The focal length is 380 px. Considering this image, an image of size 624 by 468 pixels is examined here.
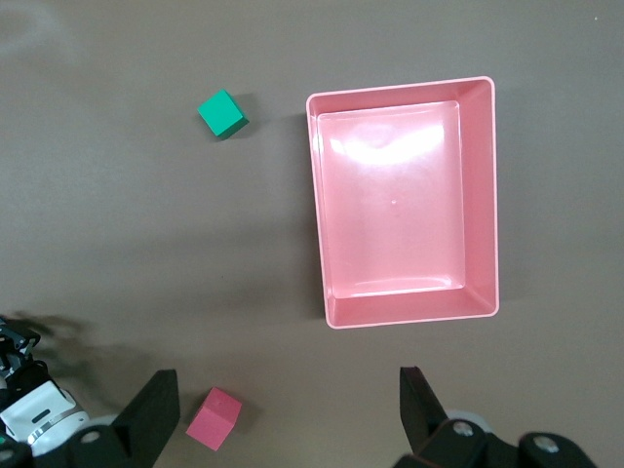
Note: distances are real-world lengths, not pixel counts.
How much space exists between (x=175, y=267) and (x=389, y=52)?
0.482 m

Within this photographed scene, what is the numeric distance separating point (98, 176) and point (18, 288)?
0.819ft

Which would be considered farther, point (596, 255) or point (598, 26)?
point (596, 255)

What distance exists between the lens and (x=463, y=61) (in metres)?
0.561

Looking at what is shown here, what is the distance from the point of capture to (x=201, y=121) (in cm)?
58.9

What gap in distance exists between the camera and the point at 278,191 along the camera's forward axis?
1.981ft

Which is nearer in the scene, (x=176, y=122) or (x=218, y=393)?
(x=176, y=122)

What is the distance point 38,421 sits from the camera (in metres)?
0.499

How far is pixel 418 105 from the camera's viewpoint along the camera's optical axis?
57.0 centimetres

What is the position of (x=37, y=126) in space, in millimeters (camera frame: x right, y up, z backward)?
(-444, 175, -599)

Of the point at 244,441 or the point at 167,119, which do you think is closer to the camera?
the point at 167,119

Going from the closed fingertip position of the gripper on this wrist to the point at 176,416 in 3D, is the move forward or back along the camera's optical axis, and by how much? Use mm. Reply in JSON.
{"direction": "back", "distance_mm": 19}

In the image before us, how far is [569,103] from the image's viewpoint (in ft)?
1.854

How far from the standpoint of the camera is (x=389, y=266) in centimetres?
61.6

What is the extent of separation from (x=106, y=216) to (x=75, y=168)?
9.2 cm

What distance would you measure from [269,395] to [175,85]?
540mm

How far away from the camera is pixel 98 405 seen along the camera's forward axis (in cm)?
68.0

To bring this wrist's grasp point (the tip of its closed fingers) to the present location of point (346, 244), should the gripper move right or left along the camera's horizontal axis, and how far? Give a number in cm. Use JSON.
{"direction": "right", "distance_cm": 6.3}

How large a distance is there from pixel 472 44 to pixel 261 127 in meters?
0.339

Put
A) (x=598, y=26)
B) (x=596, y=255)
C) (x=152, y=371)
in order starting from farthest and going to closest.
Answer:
(x=152, y=371) > (x=596, y=255) > (x=598, y=26)

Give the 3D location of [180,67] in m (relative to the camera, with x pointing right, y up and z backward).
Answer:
(-0.205, 0.258, -0.577)

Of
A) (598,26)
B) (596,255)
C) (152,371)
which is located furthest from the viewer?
(152,371)

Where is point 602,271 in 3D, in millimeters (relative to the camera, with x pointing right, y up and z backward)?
(467, -58, -606)

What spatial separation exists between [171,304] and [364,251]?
1.114ft

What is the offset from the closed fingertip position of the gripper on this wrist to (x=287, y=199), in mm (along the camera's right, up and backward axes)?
(-32, 118, -442)

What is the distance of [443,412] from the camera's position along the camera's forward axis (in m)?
0.115

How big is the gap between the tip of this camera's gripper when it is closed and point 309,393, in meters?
0.542
